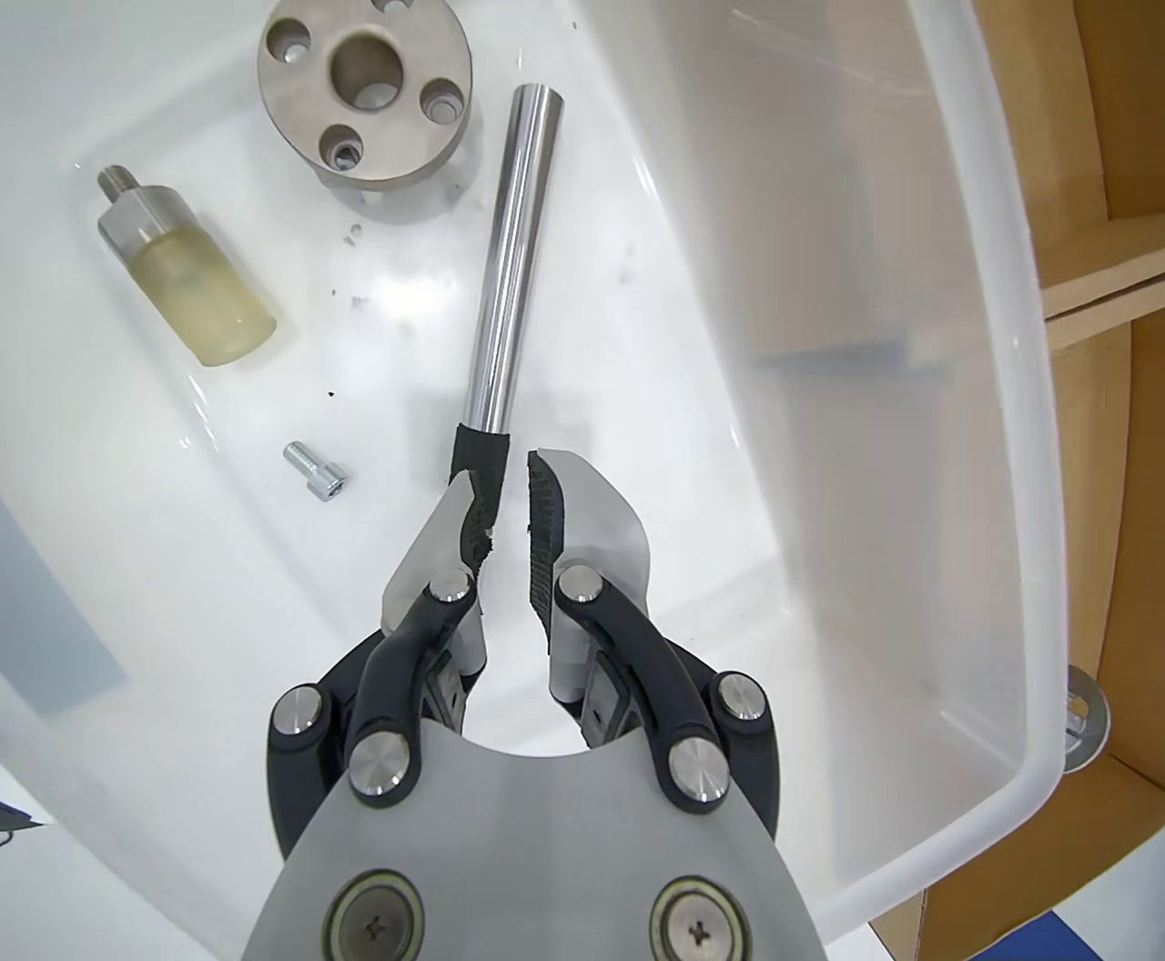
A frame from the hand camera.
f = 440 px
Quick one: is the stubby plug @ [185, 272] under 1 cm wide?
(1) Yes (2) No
(2) No
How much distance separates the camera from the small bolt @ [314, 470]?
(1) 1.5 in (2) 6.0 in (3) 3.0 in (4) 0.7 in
(2) 6.0 in
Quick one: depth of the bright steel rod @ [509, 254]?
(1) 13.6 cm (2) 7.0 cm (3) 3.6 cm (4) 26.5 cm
(1) 13.6 cm
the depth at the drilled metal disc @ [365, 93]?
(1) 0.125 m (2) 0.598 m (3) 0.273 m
(1) 0.125 m
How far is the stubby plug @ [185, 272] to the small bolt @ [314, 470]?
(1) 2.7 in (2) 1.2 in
(1) 2.7 in
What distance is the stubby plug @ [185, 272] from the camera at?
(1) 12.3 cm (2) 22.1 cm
(1) 12.3 cm
